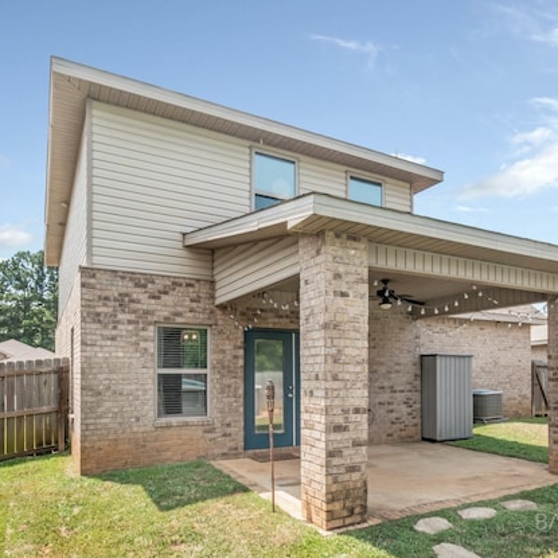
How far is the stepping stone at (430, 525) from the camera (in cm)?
507.8
